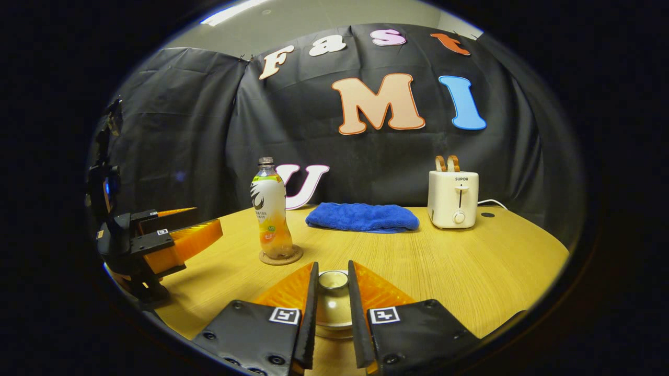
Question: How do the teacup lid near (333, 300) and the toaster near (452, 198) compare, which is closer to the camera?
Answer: The teacup lid.

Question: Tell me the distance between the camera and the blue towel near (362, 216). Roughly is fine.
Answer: ~0.49m.

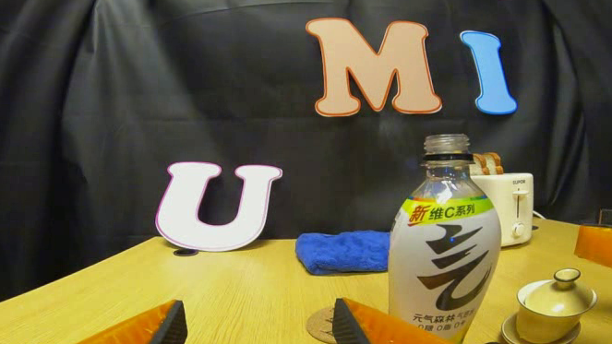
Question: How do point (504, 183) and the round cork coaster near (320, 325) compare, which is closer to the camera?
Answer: The round cork coaster near (320, 325).

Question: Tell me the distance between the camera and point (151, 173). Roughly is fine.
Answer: ~0.71m.

